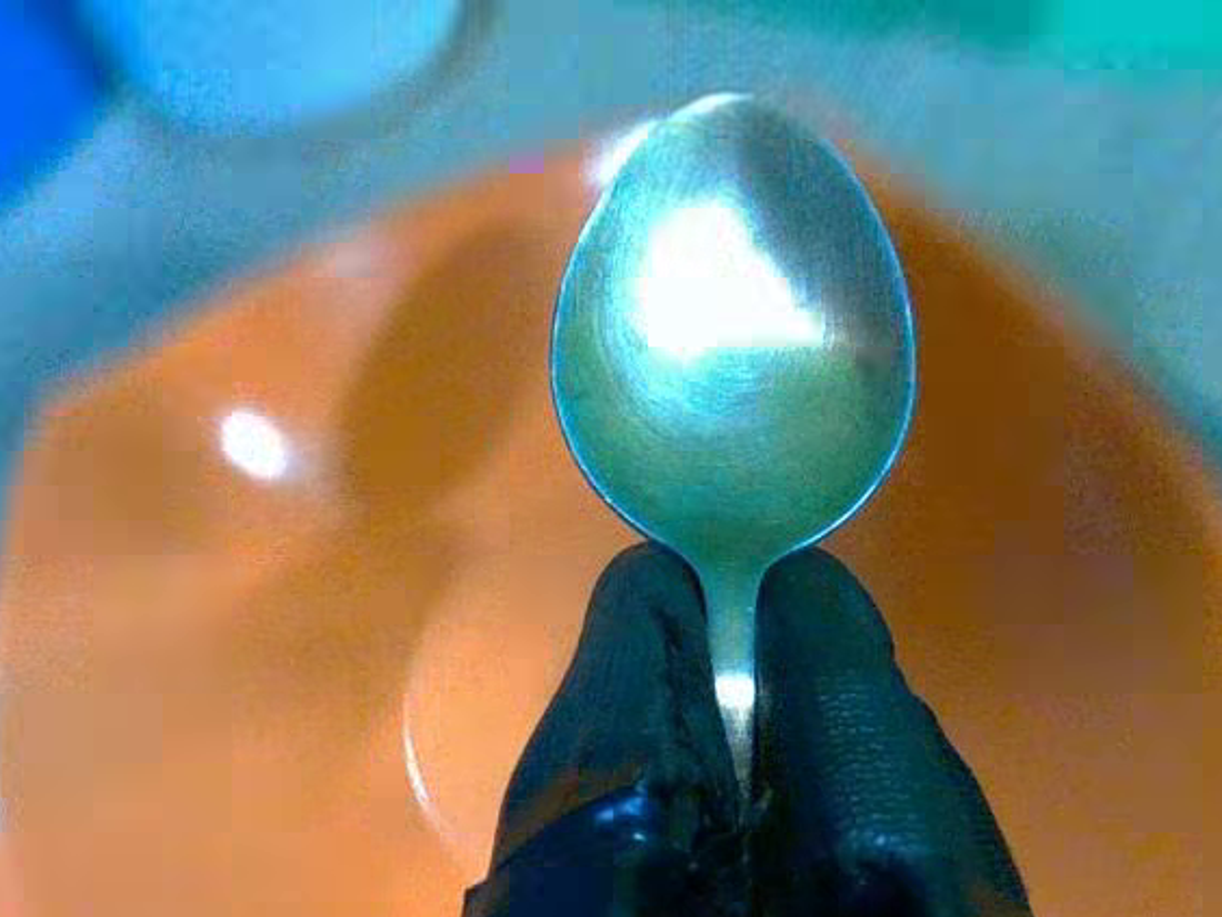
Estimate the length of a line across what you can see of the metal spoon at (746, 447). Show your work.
Actual size ~ 4.7 cm
Edge pixels: (550, 363), (865, 498)
Apparent size = sqrt((865 - 550)**2 + (498 - 363)**2) = 343 px
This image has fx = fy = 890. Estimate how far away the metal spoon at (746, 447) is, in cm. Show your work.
Depth = focal length * actual size / apparent size = 890 * 4.7 / 343 = 12.2 cm
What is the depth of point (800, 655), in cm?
7.5
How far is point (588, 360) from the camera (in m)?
0.121
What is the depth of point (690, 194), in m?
0.118
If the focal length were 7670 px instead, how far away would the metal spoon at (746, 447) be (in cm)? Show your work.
Depth = focal length * actual size / apparent size = 7670 * 4.7 / 343 = 105.1 cm
